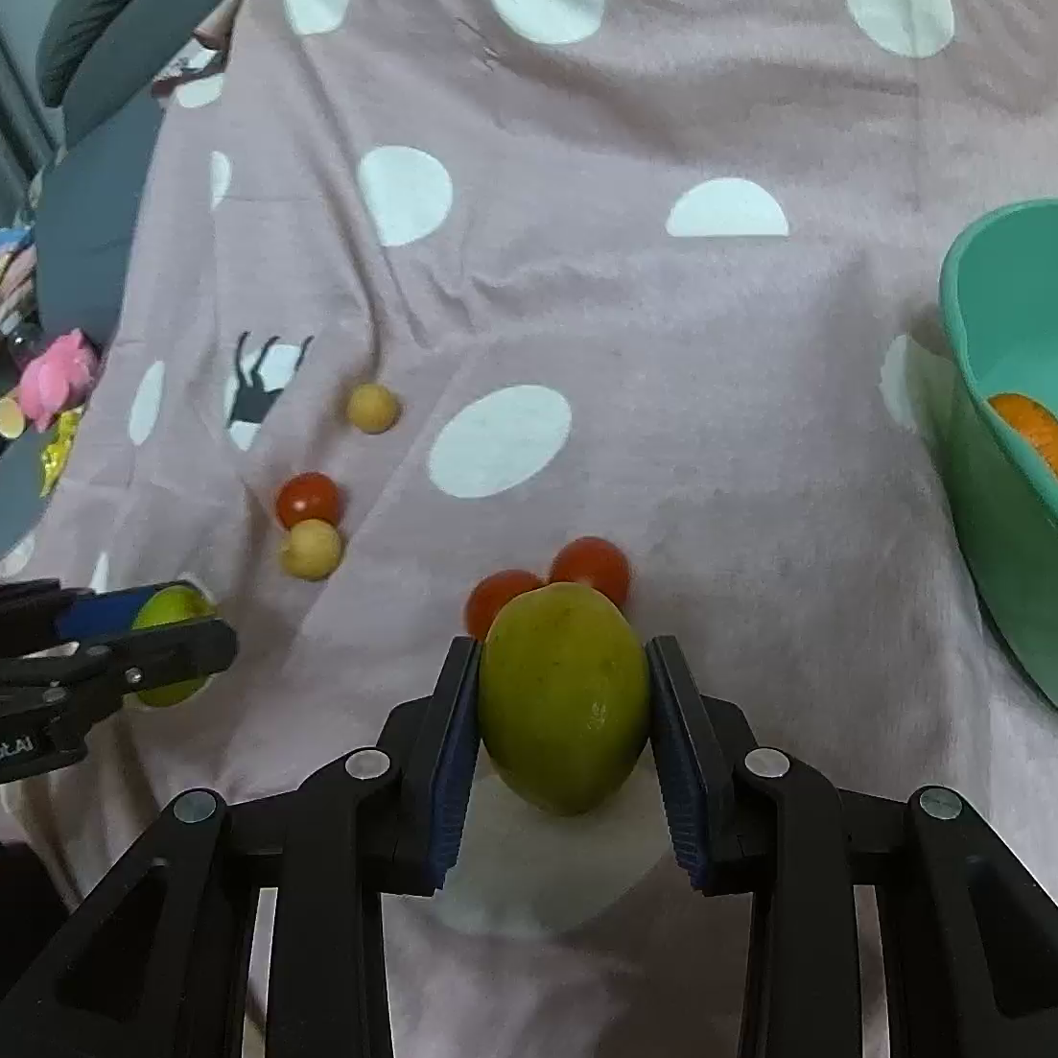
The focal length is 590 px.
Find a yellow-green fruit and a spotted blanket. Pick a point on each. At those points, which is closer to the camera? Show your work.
Yellow-green fruit: pixel (562, 688), depth ≈ 9.6 cm
Spotted blanket: pixel (664, 129), depth ≈ 28.7 cm
Comparison: 9.6 < 28.7
Answer: yellow-green fruit
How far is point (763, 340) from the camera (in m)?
0.237
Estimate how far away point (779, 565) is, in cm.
17.0
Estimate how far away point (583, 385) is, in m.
0.270
